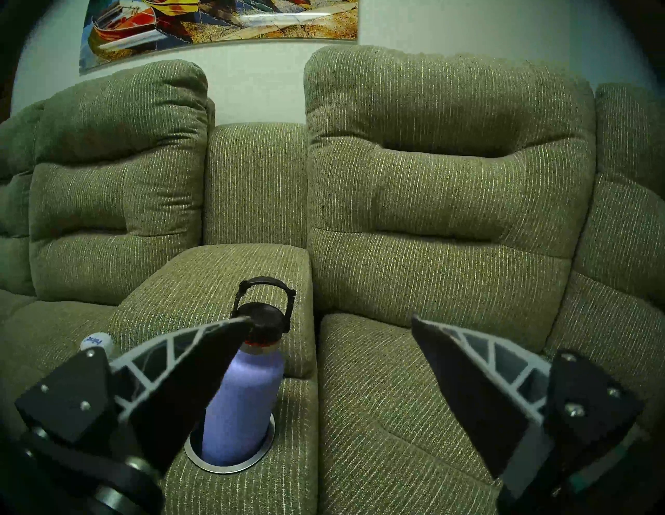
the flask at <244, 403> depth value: 9.0 in
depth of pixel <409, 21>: 31.2 in
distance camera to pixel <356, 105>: 21.7 in
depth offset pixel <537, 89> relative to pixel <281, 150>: -10.6 in
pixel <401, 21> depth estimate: 31.3 in
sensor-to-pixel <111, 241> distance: 22.9 in
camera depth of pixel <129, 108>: 20.5 in
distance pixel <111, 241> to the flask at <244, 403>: 24.5 in
